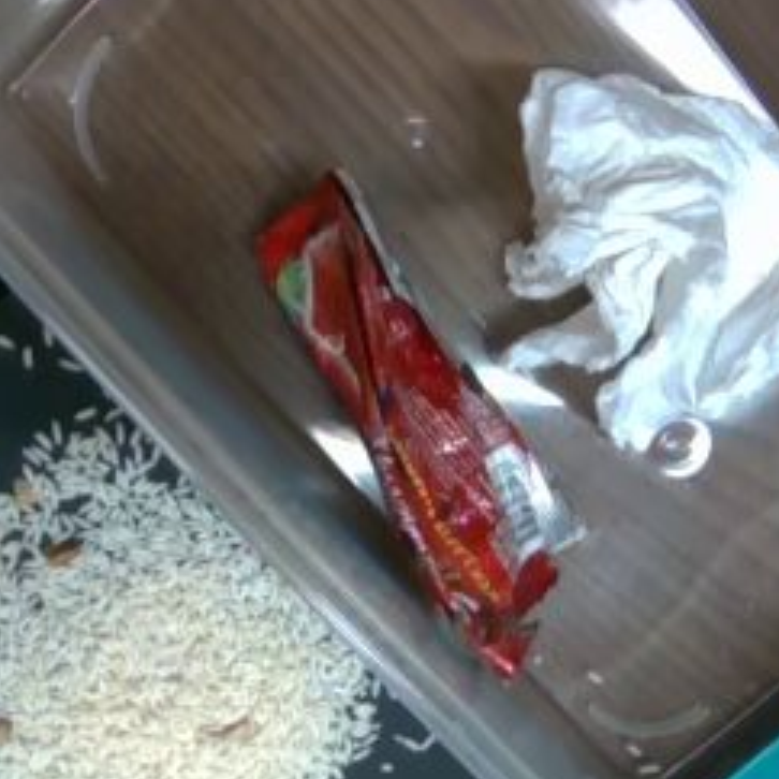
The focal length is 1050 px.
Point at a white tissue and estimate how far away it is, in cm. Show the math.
Location: (725, 243)
Edge pixels: (708, 421), (742, 107)
Size in the image = sqrt((742 - 708)**2 + (421 - 107)**2) = 316 px
Real size ~ 8.1 cm
Depth = focal length * real size / size in the image = 1050 * 8.1 / 316 = 26.9 cm
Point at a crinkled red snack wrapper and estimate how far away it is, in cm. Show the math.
Location: (474, 510)
Edge pixels: (290, 210), (532, 605)
Size in the image = sqrt((532 - 290)**2 + (605 - 210)**2) = 463 px
Real size ~ 13.1 cm
Depth = focal length * real size / size in the image = 1050 * 13.1 / 463 = 29.7 cm
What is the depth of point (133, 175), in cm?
29.3
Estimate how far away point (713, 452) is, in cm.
31.7
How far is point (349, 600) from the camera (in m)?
0.226
